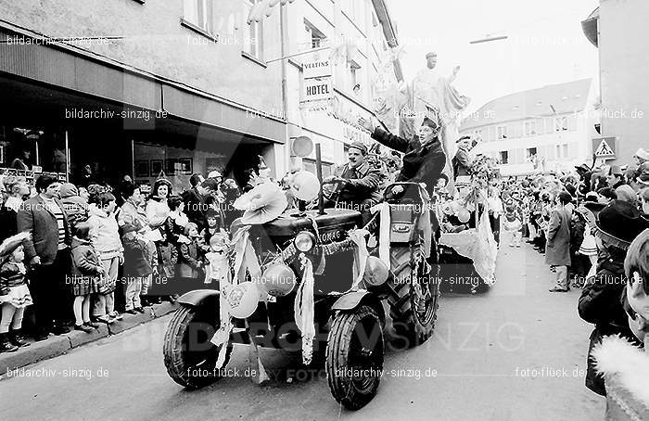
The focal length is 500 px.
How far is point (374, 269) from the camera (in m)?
4.266
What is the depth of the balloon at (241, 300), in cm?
368.2
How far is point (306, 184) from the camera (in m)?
4.098
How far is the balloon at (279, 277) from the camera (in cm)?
362.1
